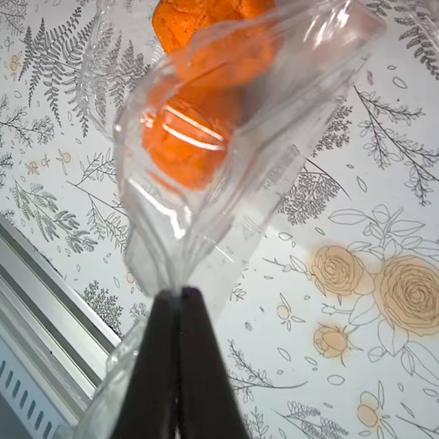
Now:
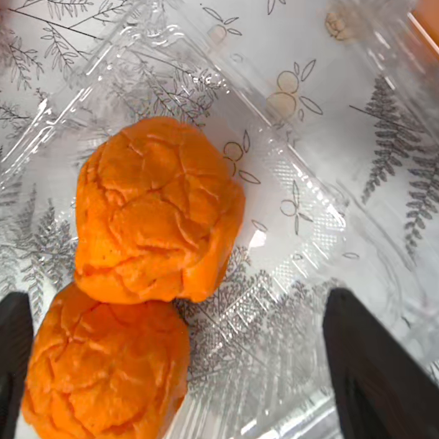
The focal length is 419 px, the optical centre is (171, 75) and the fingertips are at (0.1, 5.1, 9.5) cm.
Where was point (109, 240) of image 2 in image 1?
[183, 31]
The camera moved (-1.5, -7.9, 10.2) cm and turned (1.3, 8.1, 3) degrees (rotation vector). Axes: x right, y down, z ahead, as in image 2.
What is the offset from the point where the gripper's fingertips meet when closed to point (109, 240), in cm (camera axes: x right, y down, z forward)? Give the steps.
Match in image 1: (183, 31)
Lens distortion: small, but non-square pixels can throw off triangulation
Depth ~ 14.2 cm
Right of the camera ~ -2.1 cm
Down from the camera ~ 5.2 cm
Offset = (right, down, depth) - fingertips = (-2.1, 5.2, 14.2) - (0.1, 5.1, 9.5) = (-2.2, 0.1, 4.7) cm
Would closing now pinch that exact spot? no
